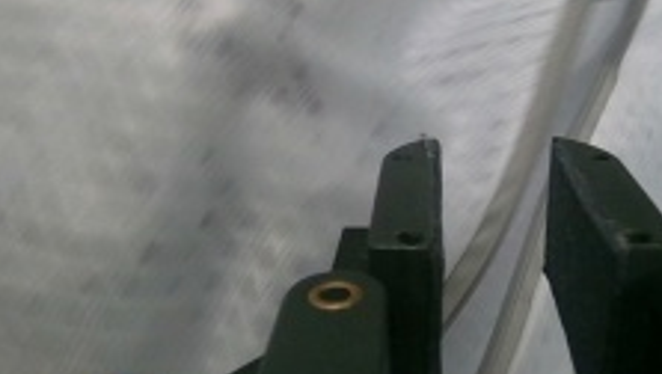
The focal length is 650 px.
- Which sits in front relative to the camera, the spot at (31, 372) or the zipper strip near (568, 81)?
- The spot at (31, 372)
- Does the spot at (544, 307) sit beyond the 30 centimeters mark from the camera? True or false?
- False
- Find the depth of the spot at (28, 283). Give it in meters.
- 0.175 meters
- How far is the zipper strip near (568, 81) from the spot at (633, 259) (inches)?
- 5.5 inches
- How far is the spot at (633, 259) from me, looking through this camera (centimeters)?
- 6.9 centimeters
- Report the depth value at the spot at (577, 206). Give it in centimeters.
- 8.3 centimeters
